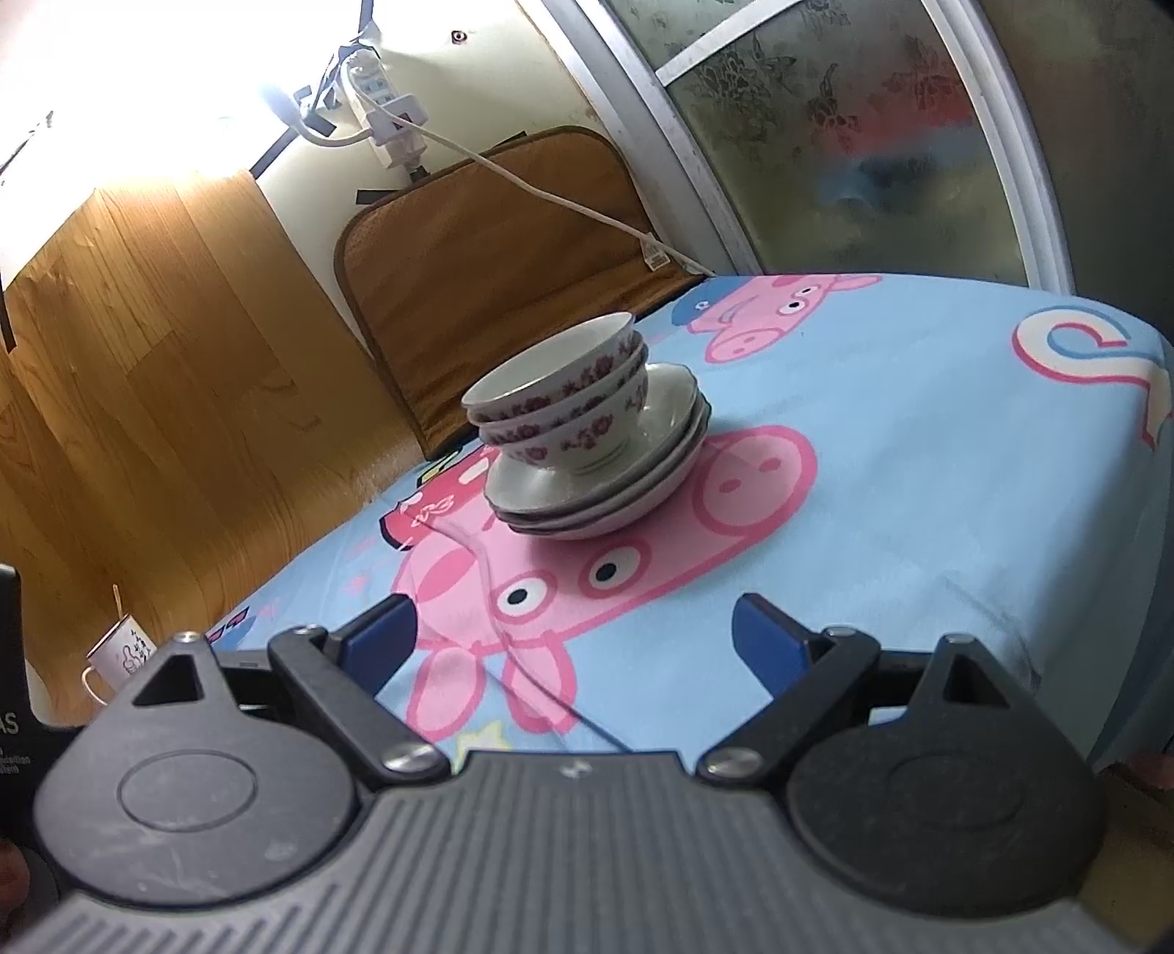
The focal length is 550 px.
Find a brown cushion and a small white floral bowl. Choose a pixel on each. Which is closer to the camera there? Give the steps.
Brown cushion: pixel (462, 269), depth ≈ 57.4 cm
Small white floral bowl: pixel (519, 428), depth ≈ 22.7 cm
Depths: 22.7 < 57.4
Answer: small white floral bowl
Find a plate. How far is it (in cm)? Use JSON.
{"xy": [515, 488], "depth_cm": 26.0}
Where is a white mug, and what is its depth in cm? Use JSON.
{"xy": [124, 647], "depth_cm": 43.7}
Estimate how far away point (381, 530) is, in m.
0.439
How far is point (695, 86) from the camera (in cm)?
48.9
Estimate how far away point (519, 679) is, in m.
0.200
